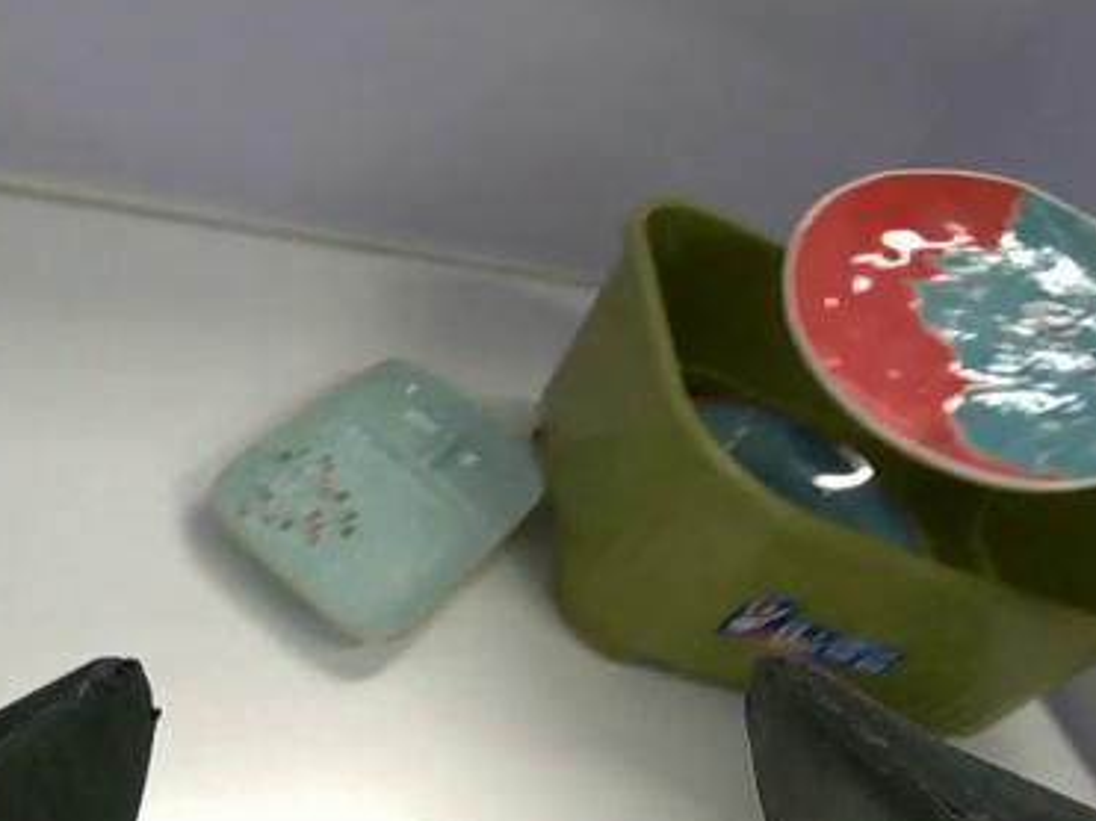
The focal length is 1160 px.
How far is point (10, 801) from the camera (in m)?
0.106
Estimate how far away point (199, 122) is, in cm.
72.9
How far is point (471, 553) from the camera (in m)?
0.658
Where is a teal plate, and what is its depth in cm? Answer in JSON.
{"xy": [379, 497], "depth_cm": 66.0}
